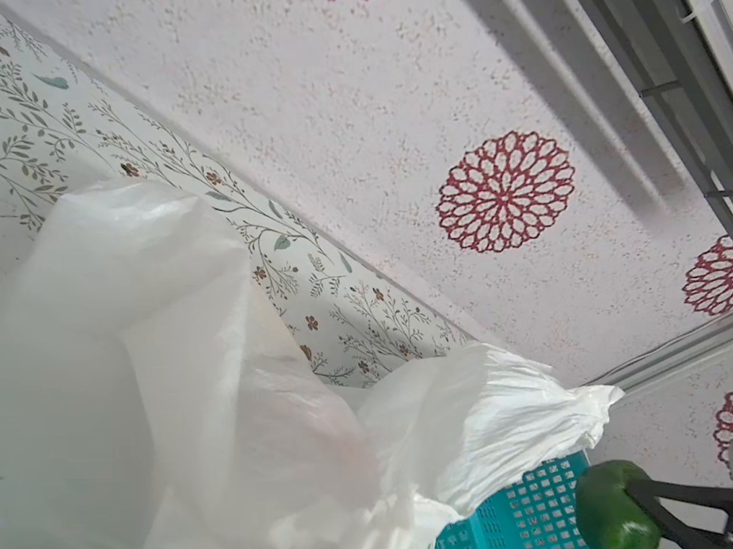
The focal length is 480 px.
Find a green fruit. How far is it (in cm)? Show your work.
Pixel: (616, 511)
Opposite edges: (576, 524), (641, 509)
Apparent size = √((641 - 576)² + (524 - 509)²) = 67 px
Real size ≈ 4.8 cm
Depth = focal length × real size / apparent size = 480 × 4.8 / 67 = 34.4 cm
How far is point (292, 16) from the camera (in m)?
0.464
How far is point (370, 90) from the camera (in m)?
0.519
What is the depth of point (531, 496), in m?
0.566
